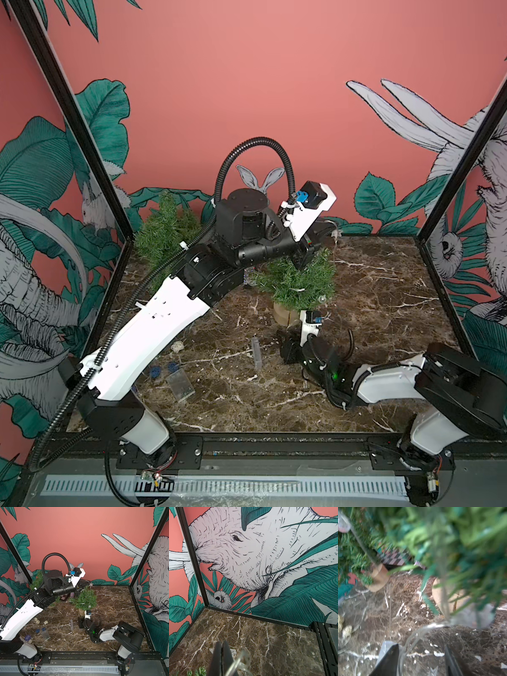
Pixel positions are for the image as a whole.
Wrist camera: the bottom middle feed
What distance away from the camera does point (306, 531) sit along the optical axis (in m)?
0.512

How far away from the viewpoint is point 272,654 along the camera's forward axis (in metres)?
0.599

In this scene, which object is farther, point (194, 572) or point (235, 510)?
point (194, 572)

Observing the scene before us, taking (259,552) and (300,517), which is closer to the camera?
(300,517)

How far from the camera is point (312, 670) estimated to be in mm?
566

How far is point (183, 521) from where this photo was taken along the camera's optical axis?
0.542 meters

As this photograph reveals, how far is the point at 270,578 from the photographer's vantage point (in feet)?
2.162

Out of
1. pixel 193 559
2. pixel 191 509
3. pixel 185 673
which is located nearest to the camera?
pixel 185 673

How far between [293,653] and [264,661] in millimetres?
143

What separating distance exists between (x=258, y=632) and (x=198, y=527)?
67.4 cm

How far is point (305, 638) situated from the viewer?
67.9 centimetres

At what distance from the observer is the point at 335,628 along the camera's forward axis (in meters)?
0.737

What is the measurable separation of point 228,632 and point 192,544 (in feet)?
1.867

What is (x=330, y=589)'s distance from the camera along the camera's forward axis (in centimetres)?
63.7

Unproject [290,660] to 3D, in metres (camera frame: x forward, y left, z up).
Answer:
(0.588, -0.155, -0.291)

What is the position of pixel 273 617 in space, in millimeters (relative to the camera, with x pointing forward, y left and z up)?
(816, -122, -160)

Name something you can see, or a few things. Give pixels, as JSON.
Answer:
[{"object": "string light", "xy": [235, 664]}]

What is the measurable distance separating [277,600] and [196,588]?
562 mm
